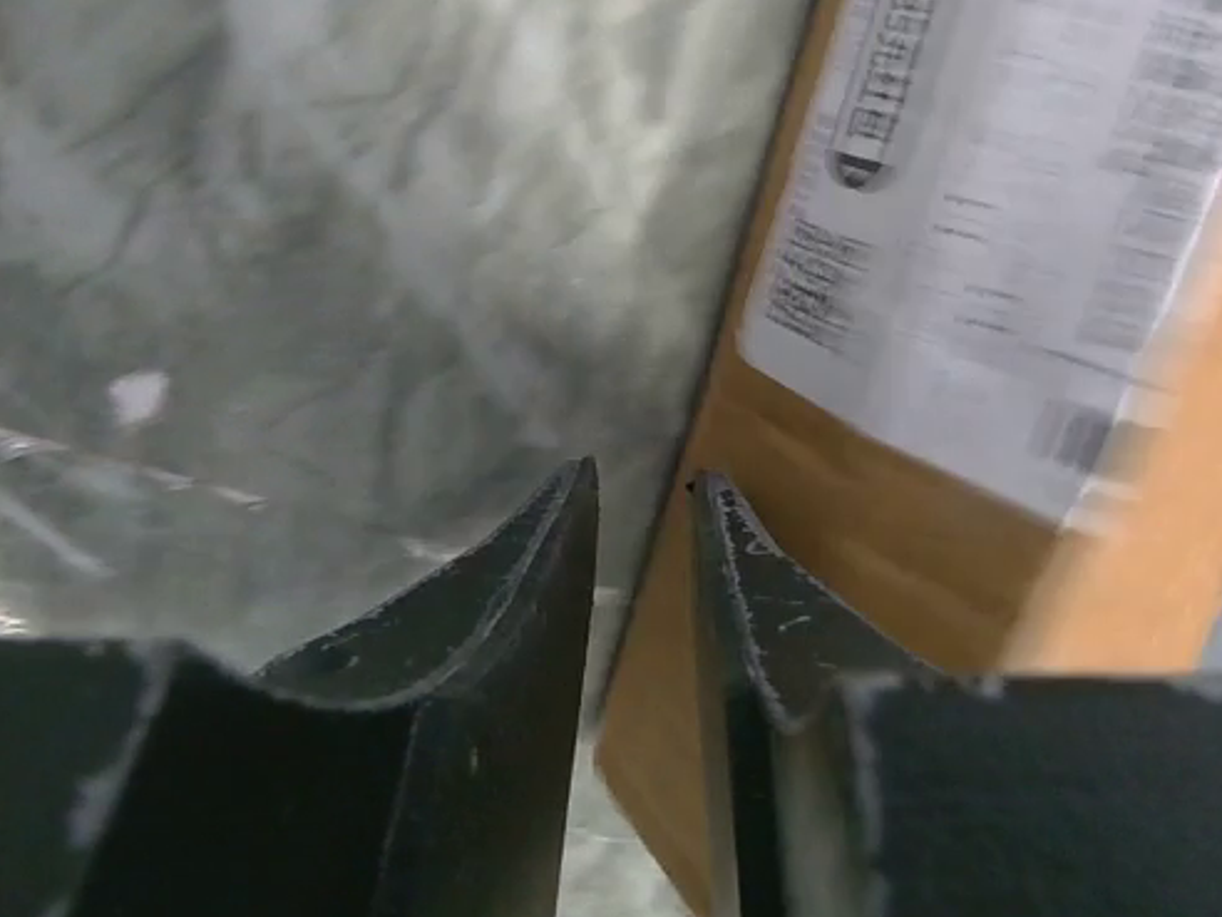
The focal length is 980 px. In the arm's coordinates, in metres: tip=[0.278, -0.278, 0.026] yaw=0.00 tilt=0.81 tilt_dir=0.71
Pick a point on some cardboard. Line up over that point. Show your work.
Cardboard: pixel (974, 585)
Spot straight below the gripper: (594, 456)
Error right in the image ≈ 0.016 m
Error up in the image ≈ 0.002 m
Image right, in the arm's axes = (cos(yaw), sin(yaw)) = (cos(0.00), sin(0.00)) = (1.000, 0.000)
Image up, in the arm's axes = (-sin(yaw), cos(yaw)) = (0.000, 1.000)
Move = error right * image right + error up * image up = 0.016 * (1.000, 0.000) + 0.002 * (0.000, 1.000) = (0.016, 0.002) m
New position = tip + move = (0.278, -0.278) + (0.016, 0.002) = (0.294, -0.276) m
Distance to move = sqrt(0.016^2 + 0.002^2) = 0.016 m
Lined up before moving (within 0.02 m)? 0.016 < 0.02, so yes
